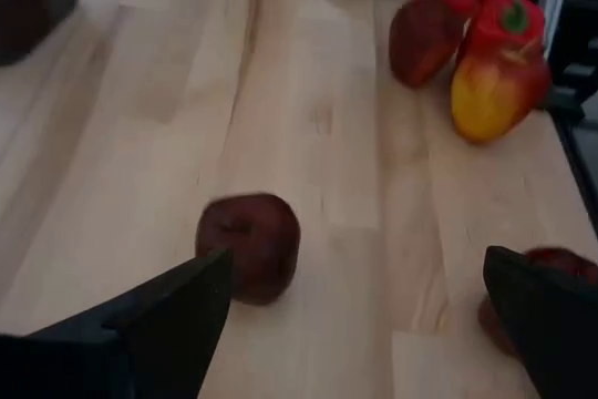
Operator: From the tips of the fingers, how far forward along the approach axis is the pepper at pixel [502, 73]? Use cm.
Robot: 21.0 cm
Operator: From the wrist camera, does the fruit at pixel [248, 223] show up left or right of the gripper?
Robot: Left
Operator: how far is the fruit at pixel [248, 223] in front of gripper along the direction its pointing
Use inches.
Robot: 3.4 in
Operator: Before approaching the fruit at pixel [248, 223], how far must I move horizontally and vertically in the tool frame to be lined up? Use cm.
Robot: Left 5.7 cm and down 2.3 cm
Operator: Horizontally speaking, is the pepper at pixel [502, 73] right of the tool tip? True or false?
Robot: True
